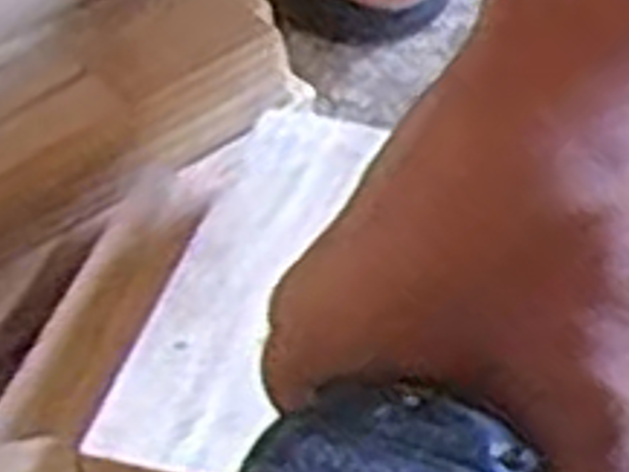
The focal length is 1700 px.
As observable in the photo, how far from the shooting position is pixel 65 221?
0.752 meters

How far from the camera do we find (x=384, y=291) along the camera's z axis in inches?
13.22

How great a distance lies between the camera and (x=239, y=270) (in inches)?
25.83

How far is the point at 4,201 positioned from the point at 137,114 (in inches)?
2.89

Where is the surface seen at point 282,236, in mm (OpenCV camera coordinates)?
(-12, 0, 673)

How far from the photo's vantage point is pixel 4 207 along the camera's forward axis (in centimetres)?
72.8

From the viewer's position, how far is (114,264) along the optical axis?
71.4cm

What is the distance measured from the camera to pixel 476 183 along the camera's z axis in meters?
0.325

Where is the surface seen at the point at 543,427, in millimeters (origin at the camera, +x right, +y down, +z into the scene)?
(46, 38, 337)

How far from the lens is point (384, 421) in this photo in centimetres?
32.2

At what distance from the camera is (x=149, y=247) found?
724 millimetres

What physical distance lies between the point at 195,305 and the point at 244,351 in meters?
0.029

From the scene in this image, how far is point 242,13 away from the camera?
32.44 inches

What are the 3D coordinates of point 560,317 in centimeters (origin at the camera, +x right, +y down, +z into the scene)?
(4.7, 1.6, 32.3)
